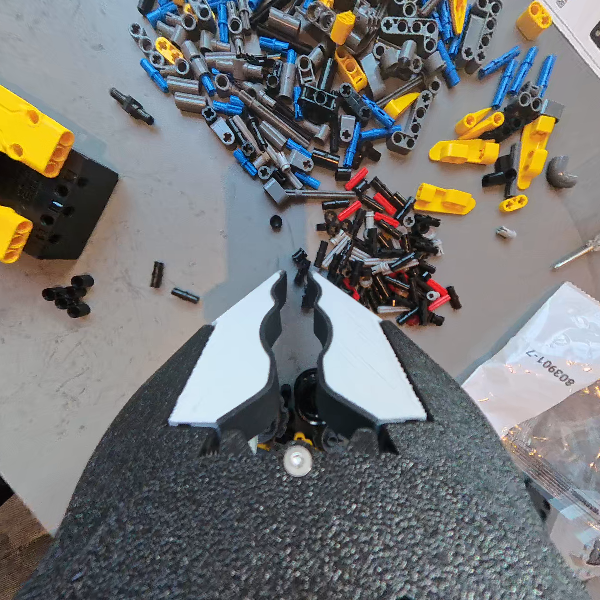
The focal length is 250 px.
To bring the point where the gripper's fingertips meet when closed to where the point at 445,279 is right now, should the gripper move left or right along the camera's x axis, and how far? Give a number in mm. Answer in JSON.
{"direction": "right", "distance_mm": 97}

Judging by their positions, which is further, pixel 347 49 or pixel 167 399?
pixel 347 49

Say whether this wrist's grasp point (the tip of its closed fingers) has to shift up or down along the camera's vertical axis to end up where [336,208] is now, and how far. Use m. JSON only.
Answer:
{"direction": "up", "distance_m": 0.041}

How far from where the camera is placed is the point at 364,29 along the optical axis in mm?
123

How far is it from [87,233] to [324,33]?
0.171m

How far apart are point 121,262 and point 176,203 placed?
0.049 m

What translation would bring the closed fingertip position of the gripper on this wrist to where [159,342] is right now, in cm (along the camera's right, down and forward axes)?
(-9.0, 4.1, 0.9)

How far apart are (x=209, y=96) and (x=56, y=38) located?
0.081 meters

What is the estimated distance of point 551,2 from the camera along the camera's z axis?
14.3 centimetres

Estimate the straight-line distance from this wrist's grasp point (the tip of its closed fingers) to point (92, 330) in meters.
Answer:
0.134

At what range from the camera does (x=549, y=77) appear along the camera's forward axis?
5.91 inches

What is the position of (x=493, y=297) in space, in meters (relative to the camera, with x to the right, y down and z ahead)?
(0.132, -0.002, 0.171)

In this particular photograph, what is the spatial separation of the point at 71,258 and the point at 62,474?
0.149 m

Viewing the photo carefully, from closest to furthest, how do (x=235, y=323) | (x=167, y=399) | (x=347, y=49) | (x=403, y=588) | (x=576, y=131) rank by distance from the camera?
(x=403, y=588) < (x=167, y=399) < (x=235, y=323) < (x=347, y=49) < (x=576, y=131)

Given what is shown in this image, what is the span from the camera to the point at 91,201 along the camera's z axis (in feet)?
0.446

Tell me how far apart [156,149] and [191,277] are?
75 mm

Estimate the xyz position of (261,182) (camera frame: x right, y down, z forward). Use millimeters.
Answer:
(-23, -70, 150)

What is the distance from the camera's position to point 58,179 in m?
0.121

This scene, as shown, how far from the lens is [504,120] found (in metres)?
0.149

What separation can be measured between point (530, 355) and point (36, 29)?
0.336 metres

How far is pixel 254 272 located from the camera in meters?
0.159

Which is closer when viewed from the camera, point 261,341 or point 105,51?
point 261,341

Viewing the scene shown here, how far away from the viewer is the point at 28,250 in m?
0.126

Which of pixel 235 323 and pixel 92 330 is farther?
pixel 92 330

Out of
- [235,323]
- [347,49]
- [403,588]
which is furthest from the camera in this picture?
[347,49]

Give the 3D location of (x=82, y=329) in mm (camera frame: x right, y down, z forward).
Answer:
(-136, 18, 157)

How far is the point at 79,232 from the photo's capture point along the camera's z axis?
0.456 feet
